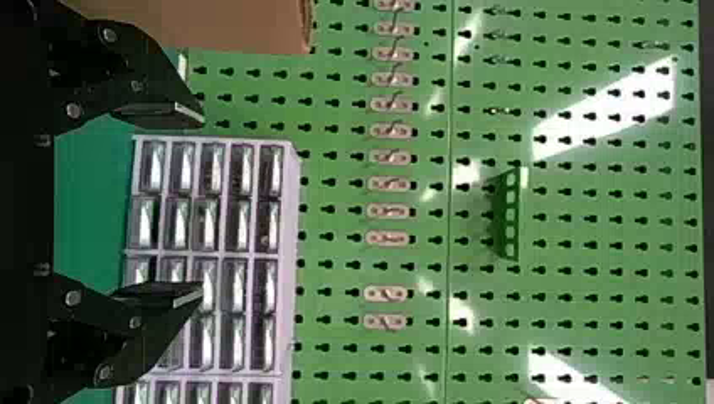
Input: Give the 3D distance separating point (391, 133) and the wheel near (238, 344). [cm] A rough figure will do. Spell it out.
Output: wheel not found
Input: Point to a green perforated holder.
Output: (511, 216)
